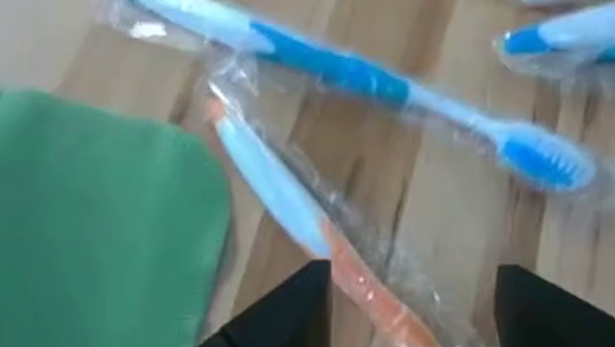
Length of the straight line joining the orange-handled wrapped toothbrush at pixel (x=377, y=291) and the point at (x=339, y=7)? Around 12.3 cm.
Is the separation between the orange-handled wrapped toothbrush at pixel (x=377, y=291) and the camera under 9.8 cm? Write 1 for yes and 0 for no. 0
What depth does the camera see the point at (x=157, y=6) at? That's 24.5 cm.
the depth at the point at (x=164, y=301)? The point at (x=164, y=301) sits about 19.2 cm away.
How far away from the viewer does the point at (x=571, y=36) sit? Its depth is about 21.5 cm.
I want to know how far the point at (x=571, y=36) is from the point at (x=213, y=164). Estimated: 14.9 cm.
What's the camera depth reading for the point at (x=62, y=169)? Roughly 21.5 cm from the viewpoint.
